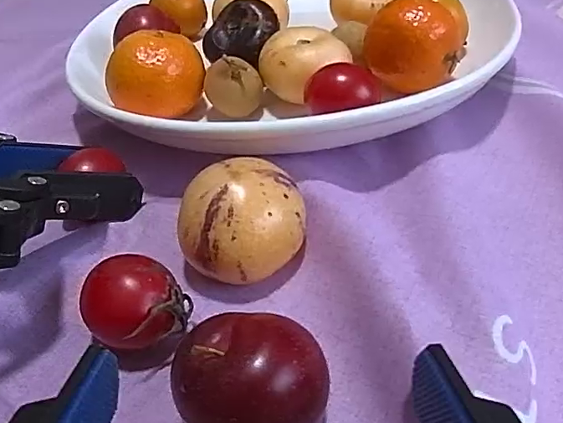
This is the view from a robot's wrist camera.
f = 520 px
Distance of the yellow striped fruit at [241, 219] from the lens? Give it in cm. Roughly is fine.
17 cm.

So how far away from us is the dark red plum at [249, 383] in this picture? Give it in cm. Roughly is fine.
12 cm.

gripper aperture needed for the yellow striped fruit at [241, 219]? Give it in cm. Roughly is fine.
4 cm.

